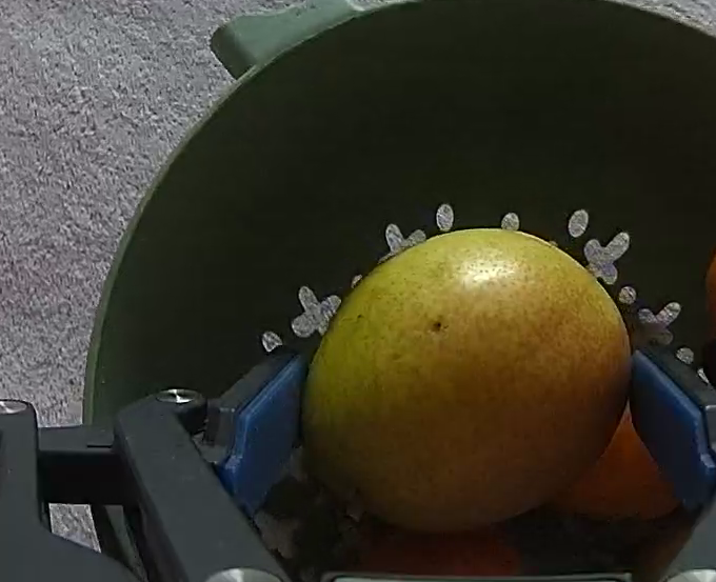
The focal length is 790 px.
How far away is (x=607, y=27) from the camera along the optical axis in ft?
0.546

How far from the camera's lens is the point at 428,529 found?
13.9 centimetres

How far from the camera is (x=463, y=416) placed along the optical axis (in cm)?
12.4

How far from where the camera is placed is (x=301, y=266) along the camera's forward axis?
177 mm

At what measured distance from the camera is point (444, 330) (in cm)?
12.5

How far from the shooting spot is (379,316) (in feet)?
0.430

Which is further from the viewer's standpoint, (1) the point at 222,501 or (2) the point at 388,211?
(2) the point at 388,211

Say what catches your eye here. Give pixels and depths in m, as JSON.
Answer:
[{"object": "large round yellow-green fruit", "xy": [468, 378], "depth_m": 0.123}, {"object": "dark green perforated plastic bowl", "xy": [368, 125], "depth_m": 0.170}]

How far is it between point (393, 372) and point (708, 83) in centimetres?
10.8

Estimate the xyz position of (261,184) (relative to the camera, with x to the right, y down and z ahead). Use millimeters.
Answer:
(-20, -21, 160)

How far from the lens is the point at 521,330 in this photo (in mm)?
124

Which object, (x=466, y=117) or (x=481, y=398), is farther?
(x=466, y=117)

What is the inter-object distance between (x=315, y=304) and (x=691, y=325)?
0.111 meters

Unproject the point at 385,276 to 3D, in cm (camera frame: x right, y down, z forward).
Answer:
(0.5, -0.3, 13.6)

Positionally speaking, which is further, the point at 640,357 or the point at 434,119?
the point at 434,119

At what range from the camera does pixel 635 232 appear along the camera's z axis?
203mm

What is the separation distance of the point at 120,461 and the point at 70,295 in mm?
124

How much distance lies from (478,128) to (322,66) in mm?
43
